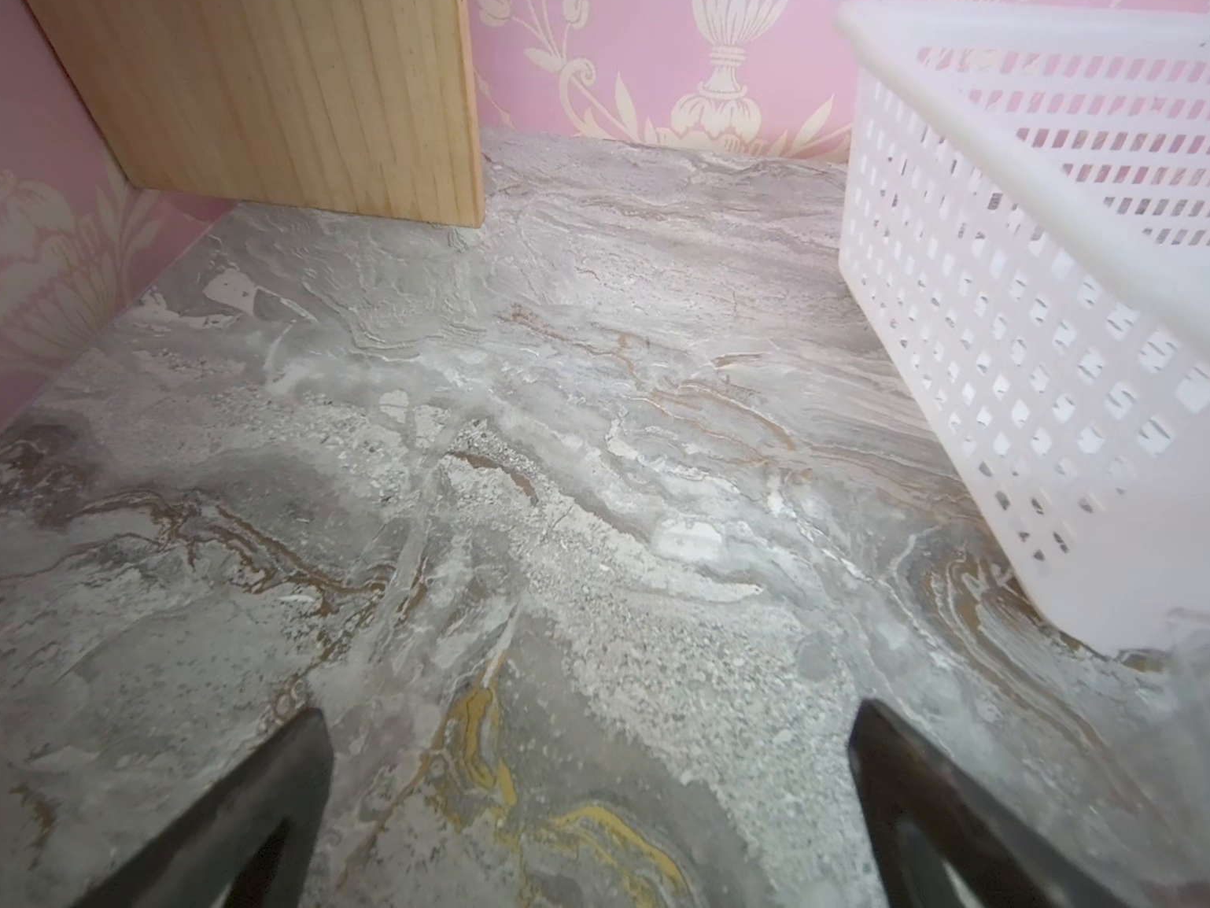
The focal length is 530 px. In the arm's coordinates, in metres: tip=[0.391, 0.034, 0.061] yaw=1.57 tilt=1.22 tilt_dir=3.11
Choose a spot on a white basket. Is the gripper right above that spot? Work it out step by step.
White basket: at (1099, 230)
Going straight down, the gripper lands at: (577, 791)
Offset right in the picture ≈ 0.099 m
Offset up in the picture ≈ 0.073 m
Picture right, in the arm's axes = (cos(yaw), sin(yaw)) = (cos(1.57), sin(1.57)) = (0.001, 1.000)
Picture up, in the arm's axes = (-sin(yaw), cos(yaw)) = (-1.000, 0.001)
Move = offset right × picture right + offset up × picture up = 0.099 × (0.001, 1.000) + 0.073 × (-1.000, 0.001) = (-0.073, 0.099) m
New position = tip + move = (0.391, 0.034) + (-0.073, 0.099) = (0.318, 0.133) m
Length of the move = √((-0.073)² + 0.099²) = 0.123 m
Lined up (within 0.02 m)? 0.123 ≥ 0.02, so no
